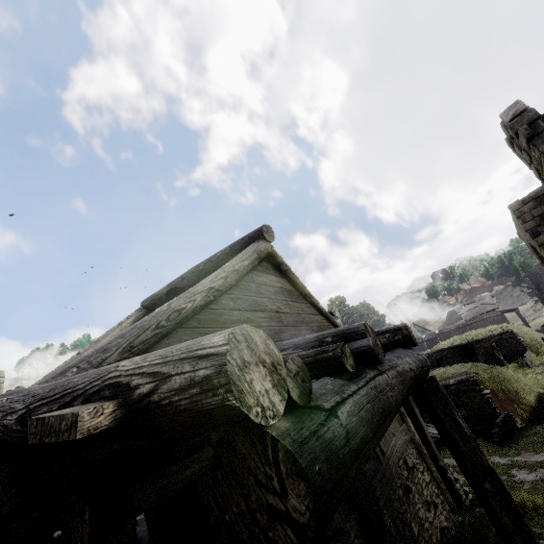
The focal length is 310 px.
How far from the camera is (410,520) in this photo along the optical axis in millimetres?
6245

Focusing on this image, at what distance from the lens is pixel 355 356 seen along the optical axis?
2.83 m

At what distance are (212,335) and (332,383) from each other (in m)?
1.02

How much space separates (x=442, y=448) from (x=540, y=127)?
14.3 meters

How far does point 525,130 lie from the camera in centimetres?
740

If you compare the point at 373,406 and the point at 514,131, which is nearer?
the point at 373,406

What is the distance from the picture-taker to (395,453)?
736 centimetres

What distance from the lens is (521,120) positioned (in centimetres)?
763

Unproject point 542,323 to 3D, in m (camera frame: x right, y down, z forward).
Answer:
(45.56, 8.71, 49.46)

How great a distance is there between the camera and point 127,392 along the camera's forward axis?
1506 millimetres

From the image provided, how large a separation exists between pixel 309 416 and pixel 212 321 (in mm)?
3504

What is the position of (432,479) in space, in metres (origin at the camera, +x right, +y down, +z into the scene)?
(4.60, 5.96, 8.39)

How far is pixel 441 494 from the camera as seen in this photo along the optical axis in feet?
27.3

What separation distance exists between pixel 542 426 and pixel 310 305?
15539 mm

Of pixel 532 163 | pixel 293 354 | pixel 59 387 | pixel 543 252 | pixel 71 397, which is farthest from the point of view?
pixel 543 252

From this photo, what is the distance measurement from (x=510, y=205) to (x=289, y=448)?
18301 millimetres

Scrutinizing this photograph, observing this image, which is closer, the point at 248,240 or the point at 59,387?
the point at 59,387

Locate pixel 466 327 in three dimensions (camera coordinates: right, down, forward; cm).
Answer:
(3142, 898, 4792)

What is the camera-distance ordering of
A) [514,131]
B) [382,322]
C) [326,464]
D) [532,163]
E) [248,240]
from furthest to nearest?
[382,322], [532,163], [514,131], [248,240], [326,464]

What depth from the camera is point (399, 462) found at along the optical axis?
24.0ft

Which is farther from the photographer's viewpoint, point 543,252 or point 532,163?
point 543,252

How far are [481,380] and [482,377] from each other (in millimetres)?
1125

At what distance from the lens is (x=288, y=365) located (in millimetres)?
1582
